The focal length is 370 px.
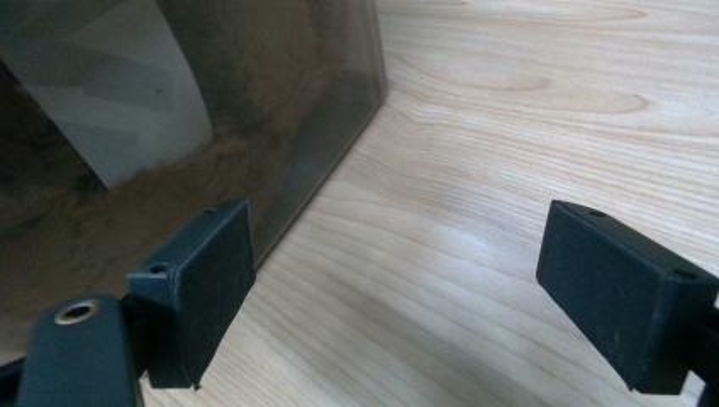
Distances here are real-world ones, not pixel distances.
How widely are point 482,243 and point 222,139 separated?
10.5cm

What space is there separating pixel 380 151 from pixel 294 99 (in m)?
0.05

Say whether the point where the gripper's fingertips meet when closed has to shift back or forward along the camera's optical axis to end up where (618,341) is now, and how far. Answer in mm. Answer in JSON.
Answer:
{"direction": "back", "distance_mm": 40}

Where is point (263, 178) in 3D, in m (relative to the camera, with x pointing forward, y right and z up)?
(0.156, -0.040, 0.010)

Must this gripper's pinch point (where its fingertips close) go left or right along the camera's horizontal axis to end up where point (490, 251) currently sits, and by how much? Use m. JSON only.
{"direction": "right", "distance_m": 0.043}

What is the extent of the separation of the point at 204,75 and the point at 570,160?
145 mm

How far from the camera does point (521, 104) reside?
0.18m

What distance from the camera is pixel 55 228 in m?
0.10

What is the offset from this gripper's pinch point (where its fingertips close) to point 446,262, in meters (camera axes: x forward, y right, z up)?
(0.035, 0.026, -0.017)

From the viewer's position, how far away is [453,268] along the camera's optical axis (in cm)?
14.5

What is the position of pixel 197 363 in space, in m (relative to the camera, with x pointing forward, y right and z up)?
(0.069, -0.030, -0.030)

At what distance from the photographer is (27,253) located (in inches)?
3.59

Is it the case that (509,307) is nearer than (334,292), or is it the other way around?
(509,307)

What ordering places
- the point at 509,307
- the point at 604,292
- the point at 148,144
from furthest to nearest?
the point at 509,307, the point at 148,144, the point at 604,292

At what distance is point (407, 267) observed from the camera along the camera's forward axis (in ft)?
0.49

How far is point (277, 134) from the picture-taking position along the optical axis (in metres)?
0.15

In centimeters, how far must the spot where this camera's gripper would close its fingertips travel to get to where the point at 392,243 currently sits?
4.7

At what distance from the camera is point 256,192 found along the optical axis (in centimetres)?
15.6

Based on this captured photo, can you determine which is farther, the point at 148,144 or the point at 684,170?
the point at 684,170

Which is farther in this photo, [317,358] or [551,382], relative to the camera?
[317,358]

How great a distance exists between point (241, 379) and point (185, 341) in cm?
9.0

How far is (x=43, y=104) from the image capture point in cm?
9.4

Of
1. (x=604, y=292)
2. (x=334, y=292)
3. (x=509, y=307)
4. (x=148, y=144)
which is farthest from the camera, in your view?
(x=334, y=292)

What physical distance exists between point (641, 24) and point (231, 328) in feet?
0.82

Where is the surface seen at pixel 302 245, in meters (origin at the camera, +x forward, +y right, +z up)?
(0.170, -0.026, -0.019)

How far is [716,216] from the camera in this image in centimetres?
12.9

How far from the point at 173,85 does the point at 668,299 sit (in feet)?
0.39
